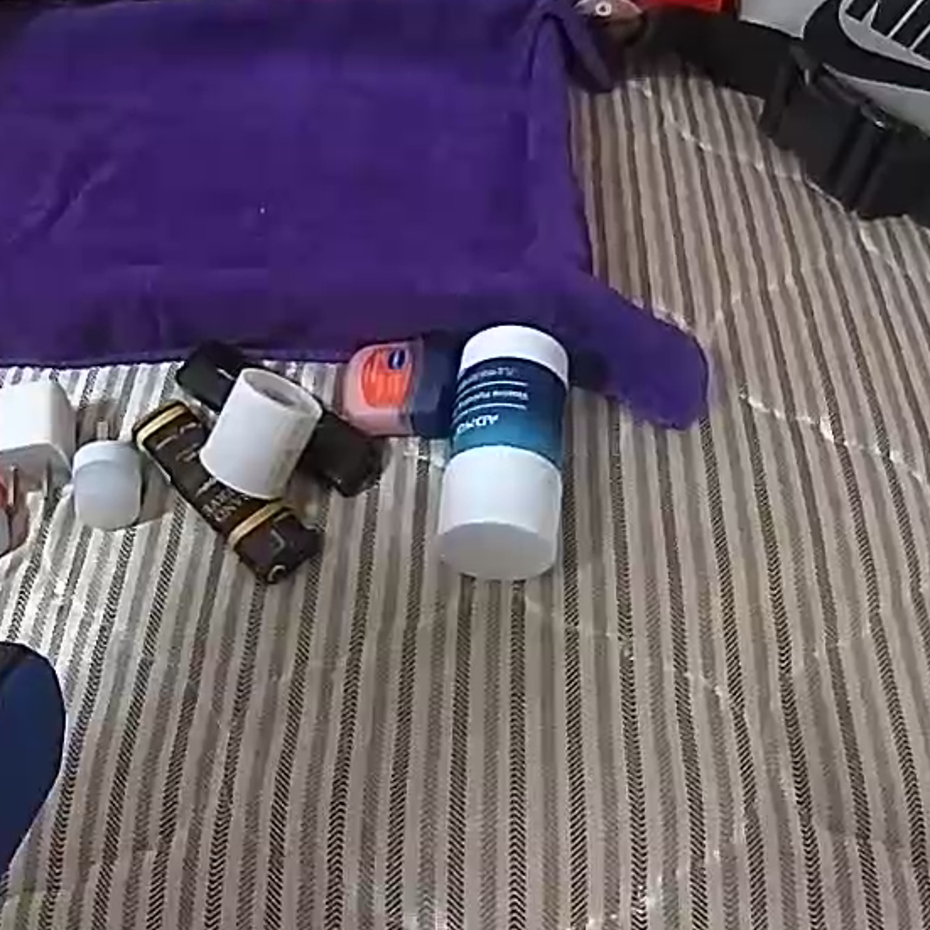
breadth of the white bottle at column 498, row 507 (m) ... 0.032
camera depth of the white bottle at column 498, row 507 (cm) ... 29.1
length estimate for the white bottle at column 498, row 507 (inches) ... 3.2
